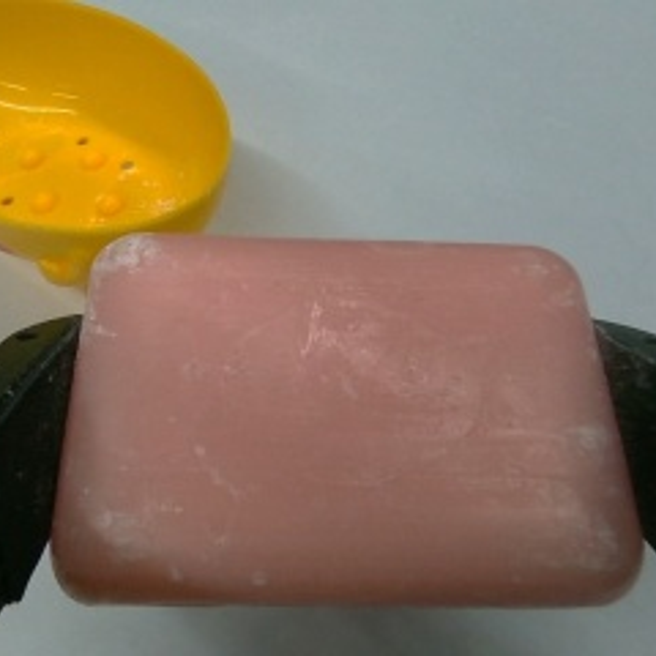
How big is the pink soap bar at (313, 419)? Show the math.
True span ≈ 7.3 cm
Endpoints: (70, 418), (614, 422)
Apparent span = sqrt((614 - 70)^2 + (422 - 418)^2) = 544 px
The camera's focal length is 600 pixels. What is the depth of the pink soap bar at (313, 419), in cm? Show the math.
Distance = focal length * true span / apparent span = 600 * 7.3 / 544 = 8.1 cm
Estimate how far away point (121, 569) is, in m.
0.070
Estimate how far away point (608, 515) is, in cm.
7.4
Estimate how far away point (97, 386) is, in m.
0.080
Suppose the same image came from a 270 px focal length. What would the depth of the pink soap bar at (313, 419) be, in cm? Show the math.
Distance = focal length * true span / apparent span = 270 * 7.3 / 544 = 3.6 cm
